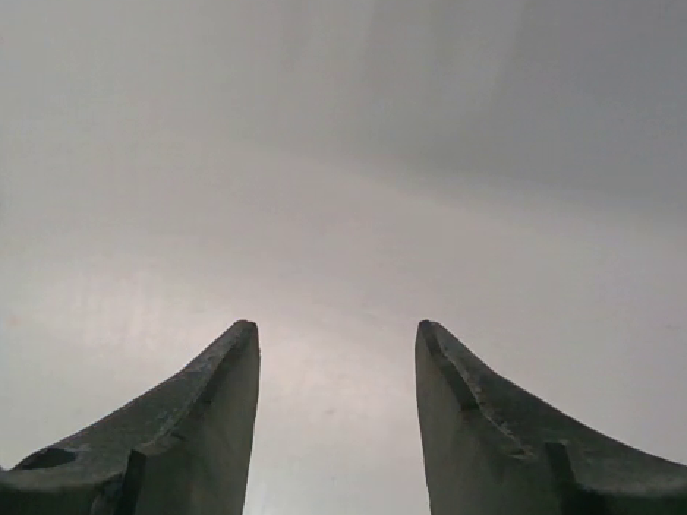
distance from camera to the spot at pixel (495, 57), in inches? 7.1in
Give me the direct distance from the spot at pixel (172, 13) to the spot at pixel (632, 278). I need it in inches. 6.4in
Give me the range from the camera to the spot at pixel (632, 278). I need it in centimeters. 19.5cm
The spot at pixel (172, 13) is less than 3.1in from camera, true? no
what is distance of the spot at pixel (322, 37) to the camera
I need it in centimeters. 18.6cm
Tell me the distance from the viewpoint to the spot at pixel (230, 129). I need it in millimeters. 197mm
